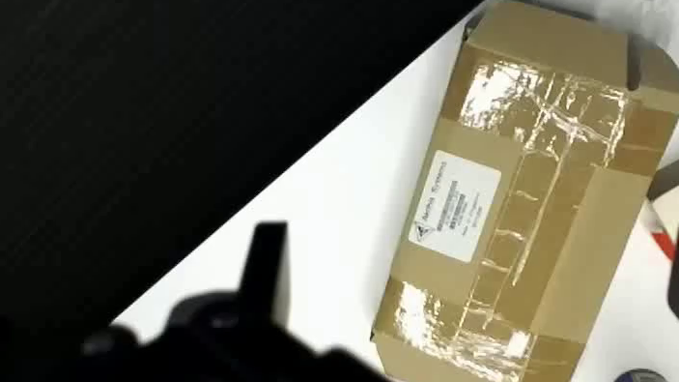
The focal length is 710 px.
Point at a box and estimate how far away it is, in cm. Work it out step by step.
Position in the image: (559, 103)
Edges: (421, 172), (622, 248)
Apparent size = √((622 − 421)² + (248 − 172)²) = 215 px
Physical size ≈ 15.3 cm
Distance from the camera = focal length × physical size ÷ apparent size = 710 × 15.3 ÷ 215 = 50.5 cm
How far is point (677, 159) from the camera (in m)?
0.546
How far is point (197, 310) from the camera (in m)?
0.117
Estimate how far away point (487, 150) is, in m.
0.511
